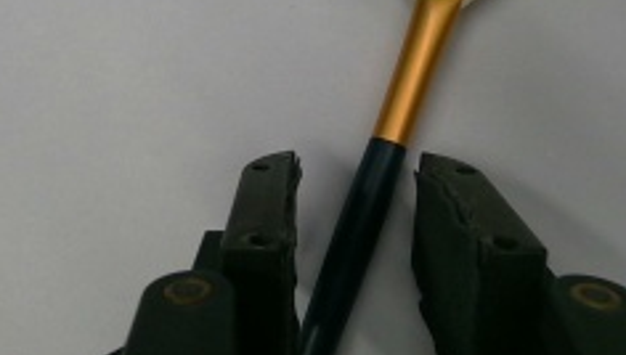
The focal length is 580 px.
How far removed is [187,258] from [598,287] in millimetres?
75

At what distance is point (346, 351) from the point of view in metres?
0.109

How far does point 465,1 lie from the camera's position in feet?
0.363

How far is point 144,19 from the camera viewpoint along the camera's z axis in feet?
0.399

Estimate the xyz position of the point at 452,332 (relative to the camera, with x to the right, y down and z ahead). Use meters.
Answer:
(0.018, 0.020, 0.075)

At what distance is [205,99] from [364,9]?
0.037 meters

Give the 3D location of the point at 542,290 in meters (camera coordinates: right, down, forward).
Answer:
(0.027, 0.013, 0.068)

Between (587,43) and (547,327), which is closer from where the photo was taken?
(547,327)

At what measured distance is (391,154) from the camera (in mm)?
108

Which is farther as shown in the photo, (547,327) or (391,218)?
(391,218)

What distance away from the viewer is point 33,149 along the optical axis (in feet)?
0.397

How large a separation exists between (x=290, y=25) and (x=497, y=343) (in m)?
0.075

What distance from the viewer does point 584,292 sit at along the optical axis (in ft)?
0.219

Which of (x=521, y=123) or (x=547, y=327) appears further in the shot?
(x=521, y=123)

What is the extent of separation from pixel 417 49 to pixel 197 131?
0.047 metres

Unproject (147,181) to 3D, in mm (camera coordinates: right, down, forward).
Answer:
(-34, 1, 117)

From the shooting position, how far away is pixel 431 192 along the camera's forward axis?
0.085m

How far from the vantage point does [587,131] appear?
0.358 ft

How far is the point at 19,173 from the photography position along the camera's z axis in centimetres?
12.1

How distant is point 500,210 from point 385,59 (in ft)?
0.161

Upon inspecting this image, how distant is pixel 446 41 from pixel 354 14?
0.019 metres
